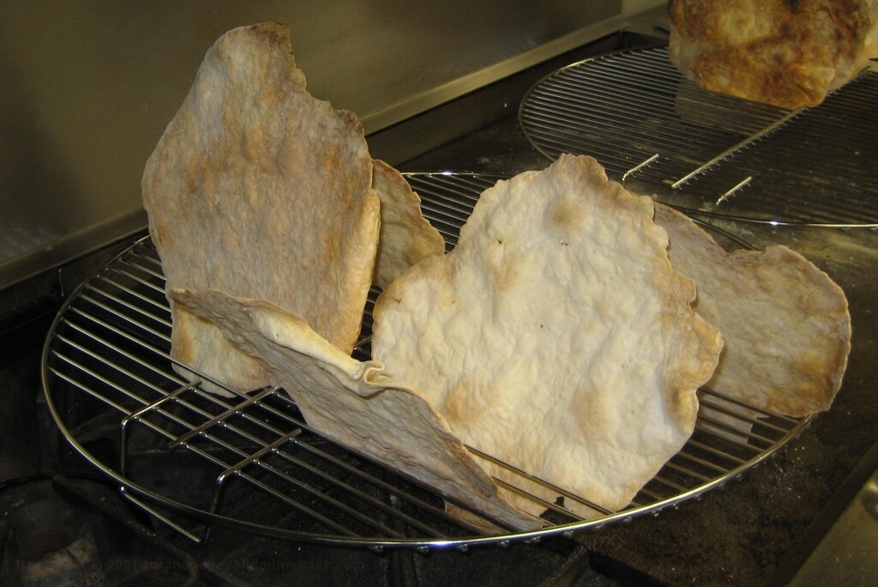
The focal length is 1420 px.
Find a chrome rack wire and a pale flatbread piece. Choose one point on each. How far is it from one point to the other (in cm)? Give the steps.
Chrome rack wire: pixel (280, 447), depth ~ 114.2 cm
Pale flatbread piece: pixel (355, 401), depth ~ 84.4 cm
Offset in the image plane ~ 9.8 cm
Depth offset = 114.2 - 84.4 = 29.8 cm
Straight-line distance = sqrt(offset in the image plane**2 + depth offset**2) = sqrt(9.8**2 + 29.8**2) = 31.4 cm
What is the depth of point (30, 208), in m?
1.15
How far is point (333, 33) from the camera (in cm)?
140.6
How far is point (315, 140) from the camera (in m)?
0.97
